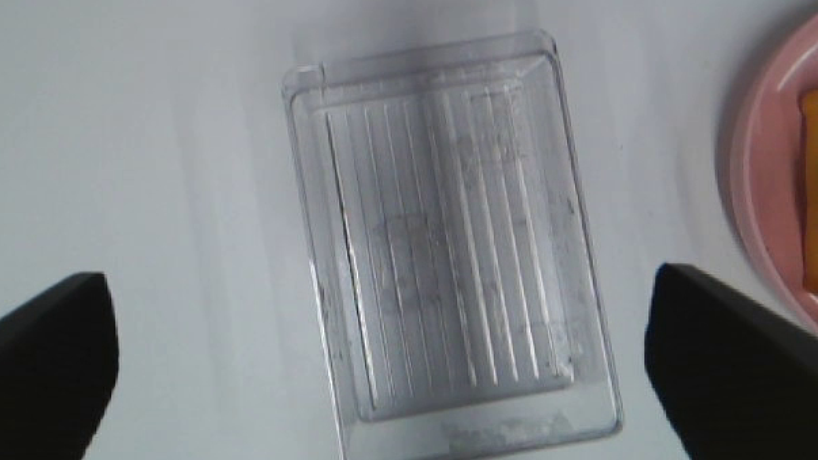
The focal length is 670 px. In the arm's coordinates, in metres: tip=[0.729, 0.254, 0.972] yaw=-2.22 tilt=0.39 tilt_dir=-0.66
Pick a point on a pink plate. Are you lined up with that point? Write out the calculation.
Pink plate: at (768, 132)
Going straight down, the gripper lands at: (367, 210)
Gap right in the image ≈ 0.213 m
Gap up in the image ≈ 0.046 m
Image right, in the arm's axes = (cos(yaw), sin(yaw)) = (cos(-2.22), sin(-2.22)) = (-0.605, -0.797)
Image up, in the arm's axes = (-sin(yaw), cos(yaw)) = (0.797, -0.605)
Move = gap right × image right + gap up × image up = 0.213 × (-0.605, -0.797) + 0.046 × (0.797, -0.605) = (-0.092, -0.198) m
Target = tip + move = (0.729, 0.254) + (-0.092, -0.198) = (0.637, 0.056) m
Length of the move = √((-0.092)² + (-0.198)²) = 0.218 m
Lined up (within 0.02 m)? 0.218 ≥ 0.02, so no
